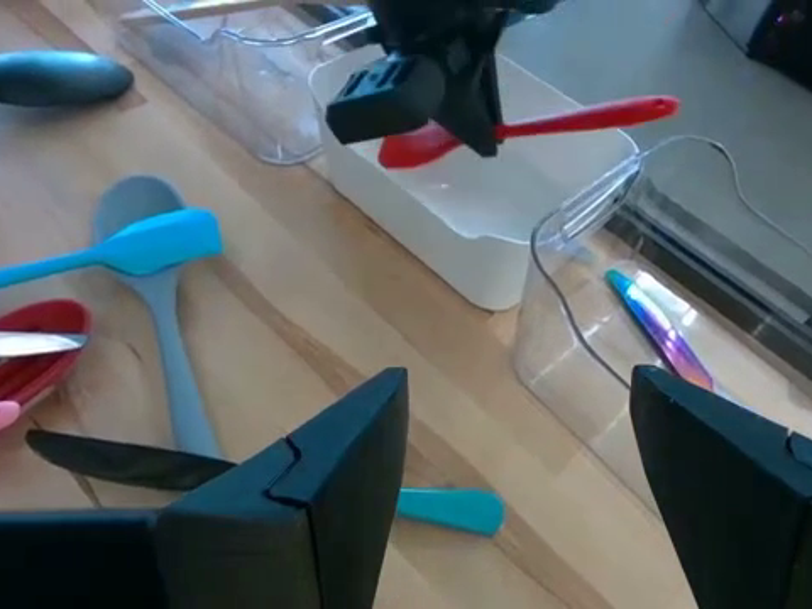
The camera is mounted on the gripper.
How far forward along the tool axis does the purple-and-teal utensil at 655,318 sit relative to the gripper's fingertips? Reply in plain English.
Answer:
In the pointing direction, the distance still to close between the jaws and the purple-and-teal utensil at 655,318 is 254 mm.
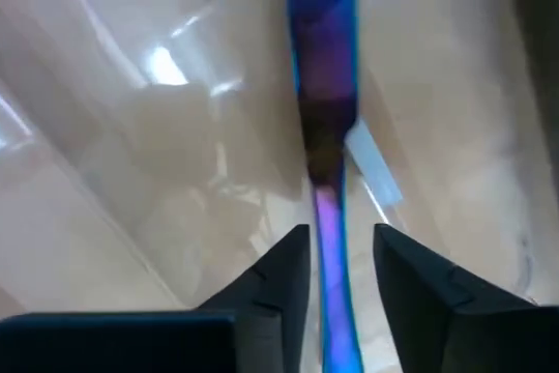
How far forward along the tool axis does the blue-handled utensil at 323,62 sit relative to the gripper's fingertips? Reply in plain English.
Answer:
In the pointing direction, the distance still to close between the jaws and the blue-handled utensil at 323,62 is 15 mm.
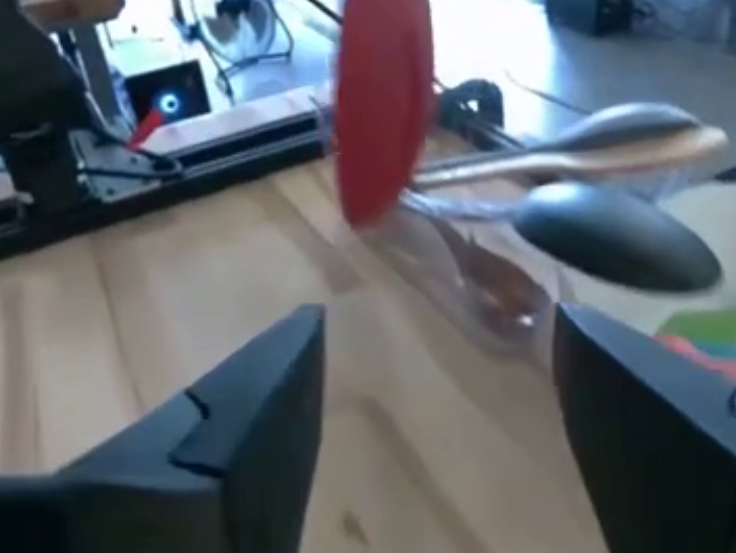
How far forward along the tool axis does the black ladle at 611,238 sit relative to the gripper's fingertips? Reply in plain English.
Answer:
In the pointing direction, the distance still to close between the jaws and the black ladle at 611,238 is 167 mm.
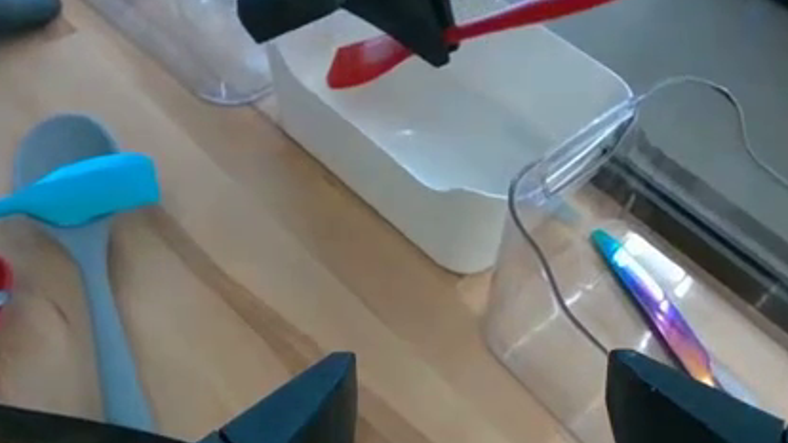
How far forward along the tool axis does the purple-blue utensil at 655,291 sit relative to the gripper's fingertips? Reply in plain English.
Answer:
In the pointing direction, the distance still to close between the jaws and the purple-blue utensil at 655,291 is 253 mm.
